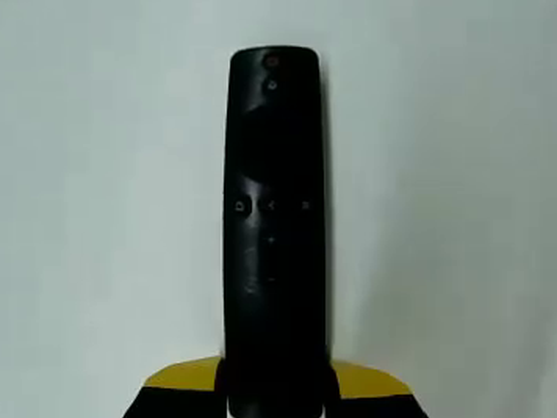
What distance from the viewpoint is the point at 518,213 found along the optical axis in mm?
129

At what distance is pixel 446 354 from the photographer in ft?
0.408

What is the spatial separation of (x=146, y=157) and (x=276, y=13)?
0.095m

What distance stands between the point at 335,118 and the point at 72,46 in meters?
0.158

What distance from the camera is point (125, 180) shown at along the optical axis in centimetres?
14.0

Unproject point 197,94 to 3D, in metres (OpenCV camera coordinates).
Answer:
(-0.037, -0.052, 0.142)

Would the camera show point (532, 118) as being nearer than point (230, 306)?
No

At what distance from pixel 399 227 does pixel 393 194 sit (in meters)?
0.014

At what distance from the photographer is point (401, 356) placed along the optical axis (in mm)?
126

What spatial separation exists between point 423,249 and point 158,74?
0.146m

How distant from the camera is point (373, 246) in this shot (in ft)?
0.431

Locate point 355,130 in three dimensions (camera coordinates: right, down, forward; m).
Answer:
(0.033, -0.033, 0.137)

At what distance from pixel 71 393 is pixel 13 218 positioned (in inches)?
3.97

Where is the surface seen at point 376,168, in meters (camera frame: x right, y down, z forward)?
(0.041, -0.017, 0.135)

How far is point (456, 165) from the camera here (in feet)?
0.436

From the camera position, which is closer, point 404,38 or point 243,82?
point 243,82

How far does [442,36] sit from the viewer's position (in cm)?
13.9

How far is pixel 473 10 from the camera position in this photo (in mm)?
140

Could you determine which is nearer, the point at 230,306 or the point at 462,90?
the point at 230,306

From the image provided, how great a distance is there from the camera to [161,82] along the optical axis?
0.472ft
